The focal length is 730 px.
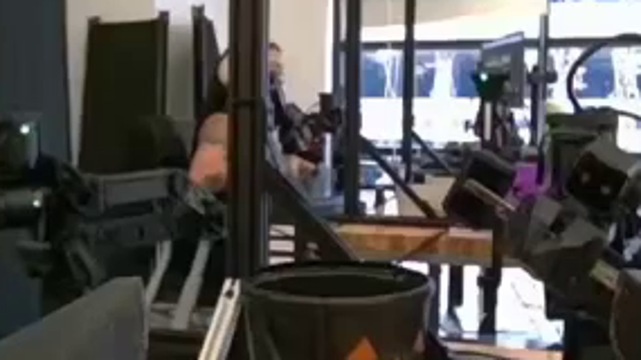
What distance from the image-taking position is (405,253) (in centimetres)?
182.2

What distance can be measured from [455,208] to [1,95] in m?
3.11

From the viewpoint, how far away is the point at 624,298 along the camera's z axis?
105 millimetres

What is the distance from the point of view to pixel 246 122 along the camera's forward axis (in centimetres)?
77.4

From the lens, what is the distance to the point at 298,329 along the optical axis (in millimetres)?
595

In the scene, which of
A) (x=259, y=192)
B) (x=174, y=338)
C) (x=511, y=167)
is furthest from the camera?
(x=174, y=338)

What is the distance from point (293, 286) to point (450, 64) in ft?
12.44

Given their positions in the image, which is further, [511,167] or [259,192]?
[259,192]

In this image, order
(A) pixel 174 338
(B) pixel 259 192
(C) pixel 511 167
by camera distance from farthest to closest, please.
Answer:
(A) pixel 174 338 → (B) pixel 259 192 → (C) pixel 511 167

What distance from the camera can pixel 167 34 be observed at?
13.635ft

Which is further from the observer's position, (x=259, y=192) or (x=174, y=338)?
(x=174, y=338)

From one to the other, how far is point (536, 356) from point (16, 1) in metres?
3.24

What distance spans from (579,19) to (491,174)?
4064 millimetres

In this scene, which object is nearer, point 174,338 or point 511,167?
point 511,167

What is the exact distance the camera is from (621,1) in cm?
420.8

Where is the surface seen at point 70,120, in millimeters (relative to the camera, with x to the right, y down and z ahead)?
(-1375, -328, 4059)

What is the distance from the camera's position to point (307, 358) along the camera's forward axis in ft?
1.96

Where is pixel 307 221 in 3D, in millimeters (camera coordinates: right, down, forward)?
(-14, 44, 777)

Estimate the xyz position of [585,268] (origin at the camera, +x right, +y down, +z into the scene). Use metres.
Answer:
(0.201, 0.067, 0.550)

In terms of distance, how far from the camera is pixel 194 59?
4.49 m

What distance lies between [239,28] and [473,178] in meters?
0.31

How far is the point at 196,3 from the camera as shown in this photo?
4.60 meters

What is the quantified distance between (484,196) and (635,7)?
13.415 feet
